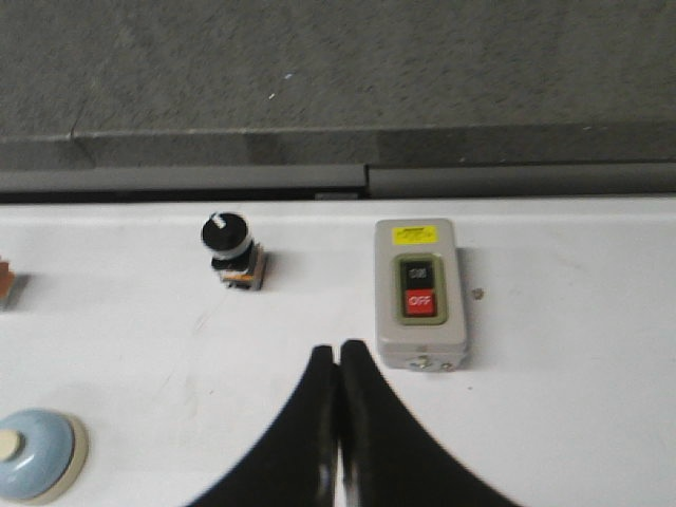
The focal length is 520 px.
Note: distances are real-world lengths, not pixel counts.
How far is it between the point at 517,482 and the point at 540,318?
4.55 inches

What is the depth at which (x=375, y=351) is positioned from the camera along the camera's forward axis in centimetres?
38.0

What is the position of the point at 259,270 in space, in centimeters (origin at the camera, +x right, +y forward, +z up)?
(-6.0, 41.5, -2.4)

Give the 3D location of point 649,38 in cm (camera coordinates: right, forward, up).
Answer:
(24.1, 40.2, 15.6)

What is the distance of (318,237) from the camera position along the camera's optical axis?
0.442m

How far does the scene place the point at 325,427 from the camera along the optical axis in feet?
0.260

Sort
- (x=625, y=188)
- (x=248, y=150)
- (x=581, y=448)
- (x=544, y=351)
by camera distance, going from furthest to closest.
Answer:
(x=625, y=188)
(x=248, y=150)
(x=544, y=351)
(x=581, y=448)

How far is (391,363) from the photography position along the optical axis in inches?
14.15

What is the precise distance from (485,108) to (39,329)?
384mm

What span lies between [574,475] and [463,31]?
33.7 cm

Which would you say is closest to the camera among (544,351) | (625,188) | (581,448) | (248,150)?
(581,448)

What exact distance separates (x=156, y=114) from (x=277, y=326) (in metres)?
0.189

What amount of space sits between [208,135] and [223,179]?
0.222 feet

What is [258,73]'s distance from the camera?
0.424 m

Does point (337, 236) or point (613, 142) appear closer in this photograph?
point (613, 142)

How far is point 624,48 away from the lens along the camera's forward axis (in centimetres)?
39.8

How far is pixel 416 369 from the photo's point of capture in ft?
1.191

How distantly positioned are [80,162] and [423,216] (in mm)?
285

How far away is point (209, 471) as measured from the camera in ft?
1.131

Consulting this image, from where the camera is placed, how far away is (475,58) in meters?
0.409

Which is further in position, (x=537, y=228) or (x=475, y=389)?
(x=537, y=228)

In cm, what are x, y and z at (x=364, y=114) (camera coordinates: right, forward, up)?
(2.2, 38.4, 9.3)

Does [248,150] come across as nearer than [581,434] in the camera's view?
No
